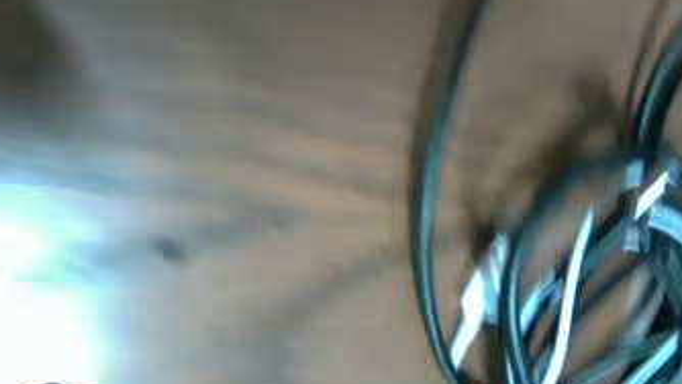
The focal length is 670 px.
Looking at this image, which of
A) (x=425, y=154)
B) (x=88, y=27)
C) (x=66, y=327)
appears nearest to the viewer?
(x=88, y=27)

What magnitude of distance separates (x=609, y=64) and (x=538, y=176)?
43 millimetres

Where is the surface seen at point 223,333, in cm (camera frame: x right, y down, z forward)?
(-3.0, 3.7, 17.9)

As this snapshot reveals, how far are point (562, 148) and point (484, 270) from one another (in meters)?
0.047

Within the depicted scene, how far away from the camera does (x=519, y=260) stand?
8.39 inches

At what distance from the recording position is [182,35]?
0.468ft

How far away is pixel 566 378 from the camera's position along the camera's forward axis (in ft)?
0.818

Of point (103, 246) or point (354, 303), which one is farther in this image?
point (354, 303)

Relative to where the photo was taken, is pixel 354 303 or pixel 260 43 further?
pixel 354 303

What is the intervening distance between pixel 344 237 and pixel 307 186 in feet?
0.069

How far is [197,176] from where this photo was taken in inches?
6.20

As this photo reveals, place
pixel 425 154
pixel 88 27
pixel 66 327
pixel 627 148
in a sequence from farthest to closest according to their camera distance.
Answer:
pixel 627 148
pixel 425 154
pixel 66 327
pixel 88 27

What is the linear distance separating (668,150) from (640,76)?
1.44 inches

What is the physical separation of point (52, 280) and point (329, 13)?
8.6 centimetres

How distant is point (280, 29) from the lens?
15.2 centimetres

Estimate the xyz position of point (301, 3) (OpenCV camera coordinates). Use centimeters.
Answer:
(-0.9, -4.3, 15.2)

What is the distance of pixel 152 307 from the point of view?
0.544ft

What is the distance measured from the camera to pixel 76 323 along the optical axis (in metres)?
0.159

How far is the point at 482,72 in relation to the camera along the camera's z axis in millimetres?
183

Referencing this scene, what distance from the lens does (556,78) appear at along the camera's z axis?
0.197m

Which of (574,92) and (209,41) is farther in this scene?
(574,92)

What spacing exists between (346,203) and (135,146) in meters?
0.057

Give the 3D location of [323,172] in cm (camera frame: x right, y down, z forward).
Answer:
(-0.4, -0.5, 17.2)
